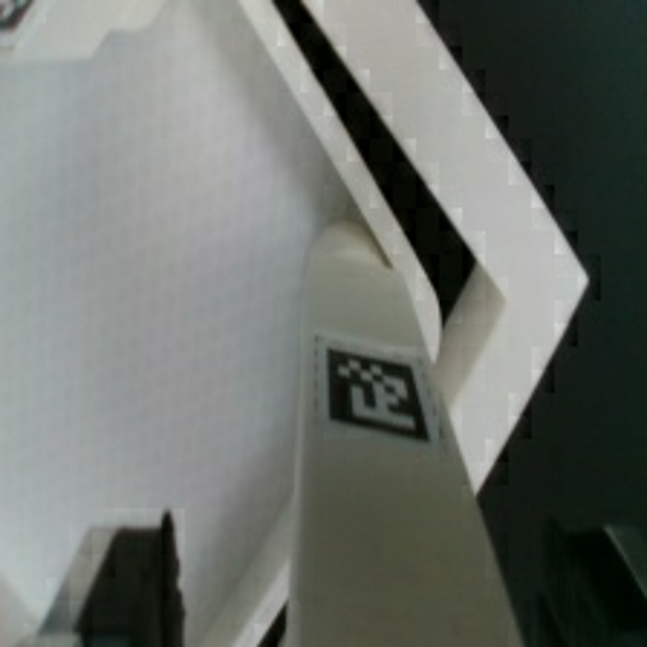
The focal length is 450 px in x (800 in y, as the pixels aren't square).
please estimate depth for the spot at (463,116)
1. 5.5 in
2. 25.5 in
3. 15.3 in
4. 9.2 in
1. 5.5 in

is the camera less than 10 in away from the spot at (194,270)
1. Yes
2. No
1. Yes

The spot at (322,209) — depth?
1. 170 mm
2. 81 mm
1. 170 mm

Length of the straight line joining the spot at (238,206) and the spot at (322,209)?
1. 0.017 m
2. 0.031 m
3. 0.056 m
2. 0.031 m

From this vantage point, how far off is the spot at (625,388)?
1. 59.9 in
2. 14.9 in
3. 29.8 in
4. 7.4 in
4. 7.4 in

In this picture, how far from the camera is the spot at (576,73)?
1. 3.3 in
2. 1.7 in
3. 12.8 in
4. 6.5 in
4. 6.5 in

